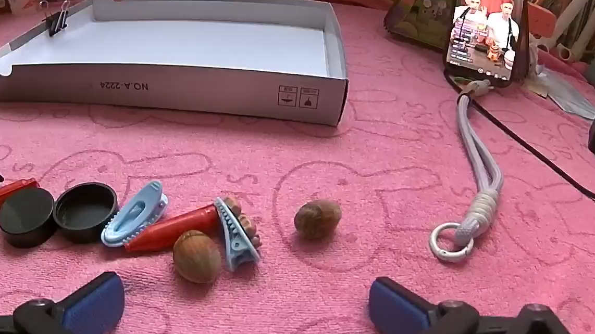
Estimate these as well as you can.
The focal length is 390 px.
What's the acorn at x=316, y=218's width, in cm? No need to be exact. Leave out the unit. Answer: 2
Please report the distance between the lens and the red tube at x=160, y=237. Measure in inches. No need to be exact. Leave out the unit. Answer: 7
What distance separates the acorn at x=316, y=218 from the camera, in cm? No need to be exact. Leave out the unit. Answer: 18
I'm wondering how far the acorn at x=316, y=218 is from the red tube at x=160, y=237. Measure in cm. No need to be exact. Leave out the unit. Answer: 7
